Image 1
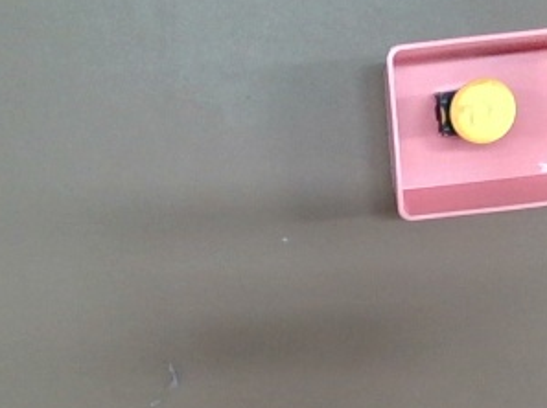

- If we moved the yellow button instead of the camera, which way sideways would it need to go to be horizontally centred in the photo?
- left
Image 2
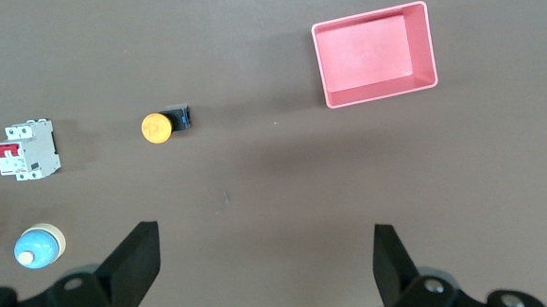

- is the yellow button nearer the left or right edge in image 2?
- left
